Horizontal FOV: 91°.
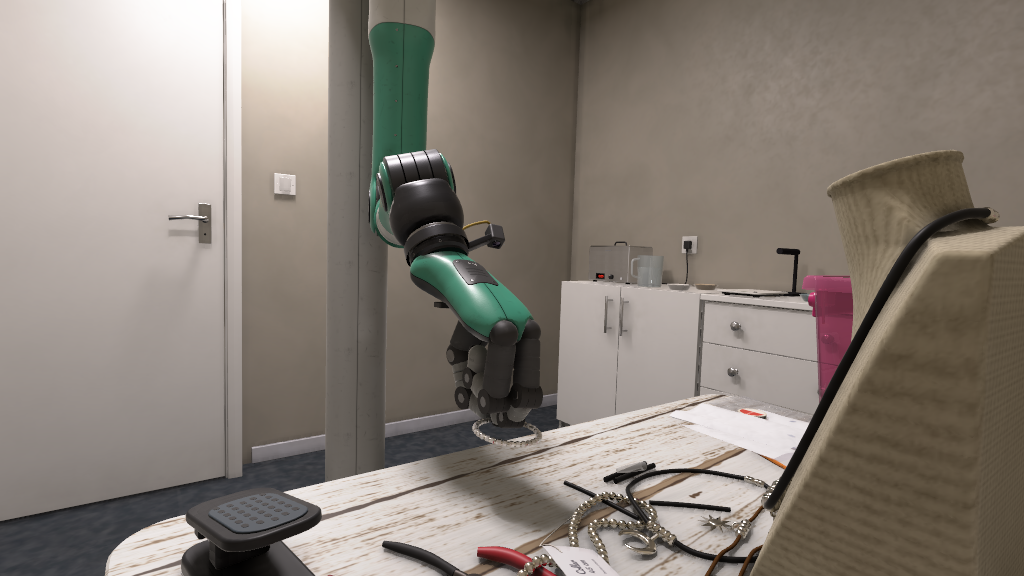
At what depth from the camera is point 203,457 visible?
1.96m

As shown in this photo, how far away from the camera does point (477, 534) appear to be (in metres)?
0.40

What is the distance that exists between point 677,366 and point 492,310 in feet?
5.74

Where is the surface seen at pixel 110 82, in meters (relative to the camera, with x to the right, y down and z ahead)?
(-1.369, -0.701, 1.720)

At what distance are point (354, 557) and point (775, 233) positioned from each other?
219.0 cm

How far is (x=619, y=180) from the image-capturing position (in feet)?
9.27

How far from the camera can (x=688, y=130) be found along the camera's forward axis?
8.083 feet

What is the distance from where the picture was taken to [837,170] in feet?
6.35

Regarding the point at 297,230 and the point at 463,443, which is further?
the point at 463,443

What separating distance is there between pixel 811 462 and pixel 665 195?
2.46m

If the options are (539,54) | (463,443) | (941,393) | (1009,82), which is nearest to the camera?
(941,393)

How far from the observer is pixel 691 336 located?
6.437 feet

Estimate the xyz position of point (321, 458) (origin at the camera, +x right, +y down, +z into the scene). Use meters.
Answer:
(-0.842, 0.754, 2.229)

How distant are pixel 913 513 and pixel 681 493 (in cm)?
27.2

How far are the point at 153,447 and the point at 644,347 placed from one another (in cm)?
194.0

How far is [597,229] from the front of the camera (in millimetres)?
2969

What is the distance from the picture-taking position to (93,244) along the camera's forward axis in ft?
5.66

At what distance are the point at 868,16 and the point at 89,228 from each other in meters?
2.86

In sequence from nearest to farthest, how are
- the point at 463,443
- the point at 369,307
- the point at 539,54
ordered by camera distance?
the point at 369,307
the point at 463,443
the point at 539,54

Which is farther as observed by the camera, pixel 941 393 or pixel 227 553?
pixel 227 553

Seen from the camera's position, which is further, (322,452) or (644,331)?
(322,452)

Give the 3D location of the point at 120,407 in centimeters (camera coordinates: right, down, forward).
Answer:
(-139.6, 42.6, 179.9)

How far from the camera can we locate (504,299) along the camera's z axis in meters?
0.45
